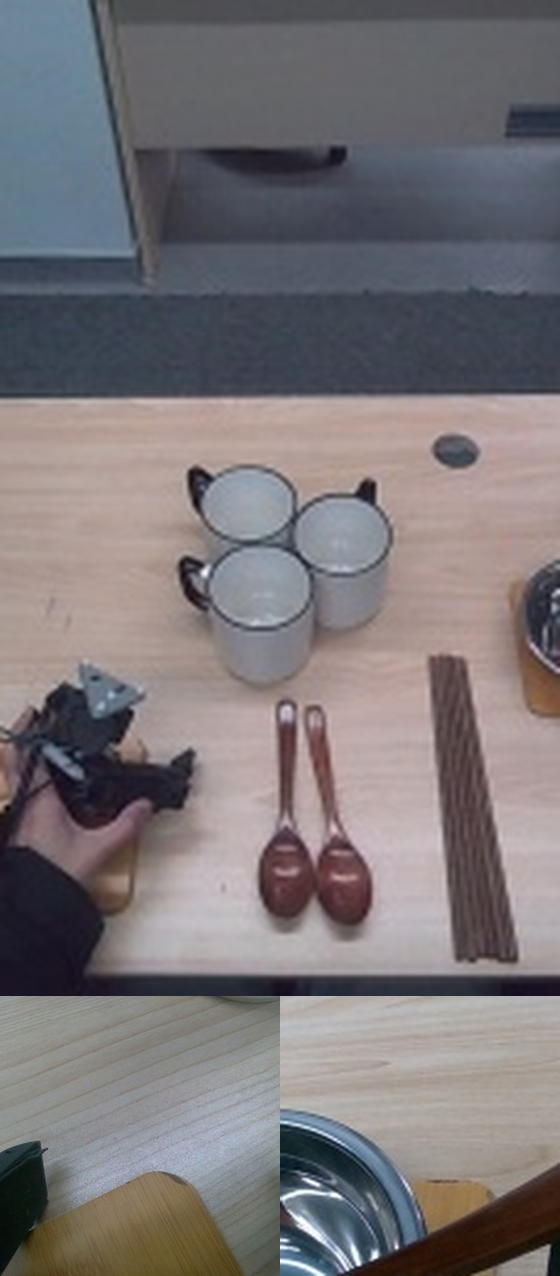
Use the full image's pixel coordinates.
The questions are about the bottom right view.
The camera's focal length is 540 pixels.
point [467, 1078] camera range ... 0.248 m.
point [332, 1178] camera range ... 0.171 m.
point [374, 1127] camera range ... 0.237 m.
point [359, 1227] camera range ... 0.166 m.
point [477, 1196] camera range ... 0.197 m.
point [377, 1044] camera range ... 0.277 m.
